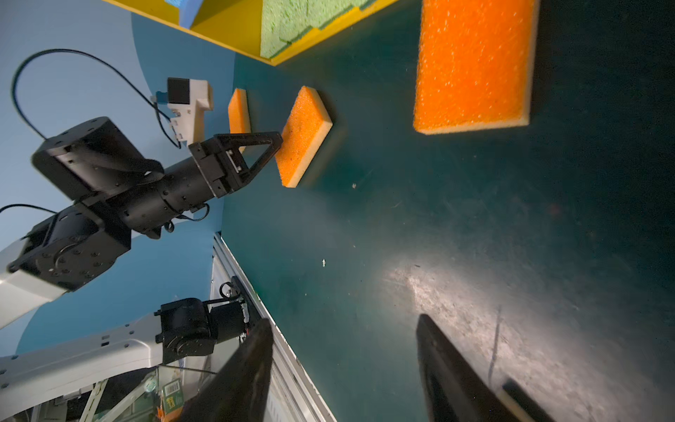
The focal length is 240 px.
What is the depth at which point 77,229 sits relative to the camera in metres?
0.245

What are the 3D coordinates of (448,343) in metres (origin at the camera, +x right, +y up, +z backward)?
(0.038, -0.049, -0.083)

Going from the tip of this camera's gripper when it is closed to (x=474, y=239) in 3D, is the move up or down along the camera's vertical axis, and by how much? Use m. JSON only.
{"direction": "up", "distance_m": 0.020}

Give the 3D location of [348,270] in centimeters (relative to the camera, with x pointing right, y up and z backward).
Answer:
(1.0, -8.1, -26.9)

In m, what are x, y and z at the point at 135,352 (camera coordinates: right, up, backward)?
(-0.302, -0.220, -0.349)

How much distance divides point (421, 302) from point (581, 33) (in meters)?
0.193

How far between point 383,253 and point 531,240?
4.64 inches

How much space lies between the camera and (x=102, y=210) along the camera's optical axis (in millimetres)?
255

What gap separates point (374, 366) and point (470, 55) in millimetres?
265

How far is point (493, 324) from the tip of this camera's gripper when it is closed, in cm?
12.8

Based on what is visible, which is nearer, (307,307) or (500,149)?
(500,149)

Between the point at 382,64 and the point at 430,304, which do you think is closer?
the point at 430,304

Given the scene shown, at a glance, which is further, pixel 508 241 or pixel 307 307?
pixel 307 307

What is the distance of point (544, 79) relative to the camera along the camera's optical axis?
0.142 meters

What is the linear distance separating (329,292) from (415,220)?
15.1 cm

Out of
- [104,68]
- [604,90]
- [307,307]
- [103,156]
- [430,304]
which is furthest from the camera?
[104,68]

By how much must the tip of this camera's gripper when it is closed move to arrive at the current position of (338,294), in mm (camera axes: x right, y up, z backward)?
(0, -62, -187)

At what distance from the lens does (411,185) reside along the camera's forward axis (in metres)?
0.209

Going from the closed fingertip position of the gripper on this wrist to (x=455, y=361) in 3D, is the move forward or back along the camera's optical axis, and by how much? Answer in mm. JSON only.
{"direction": "back", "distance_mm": 20}

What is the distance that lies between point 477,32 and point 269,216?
0.379m

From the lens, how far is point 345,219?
0.898ft

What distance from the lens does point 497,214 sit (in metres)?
0.159

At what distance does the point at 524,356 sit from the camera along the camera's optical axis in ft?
0.484

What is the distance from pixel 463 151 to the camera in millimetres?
177

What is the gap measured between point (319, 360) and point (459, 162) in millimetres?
284

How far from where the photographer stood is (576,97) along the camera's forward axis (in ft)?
0.430

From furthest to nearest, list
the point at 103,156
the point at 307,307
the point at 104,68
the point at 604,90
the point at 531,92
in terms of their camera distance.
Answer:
the point at 104,68 → the point at 307,307 → the point at 103,156 → the point at 531,92 → the point at 604,90
